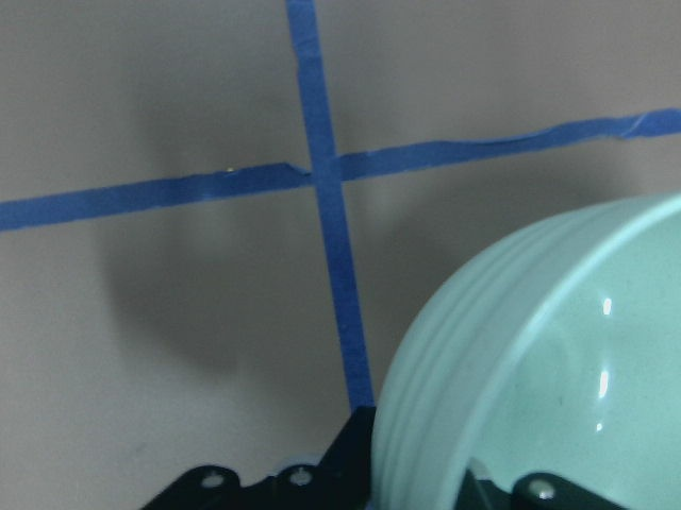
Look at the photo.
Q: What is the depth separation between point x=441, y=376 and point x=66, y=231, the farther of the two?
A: Around 64 mm deeper.
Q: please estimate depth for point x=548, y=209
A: 202 mm from the camera.
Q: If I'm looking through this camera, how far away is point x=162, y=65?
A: The depth is 169 mm.
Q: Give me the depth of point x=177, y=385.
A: It's 180 mm away.
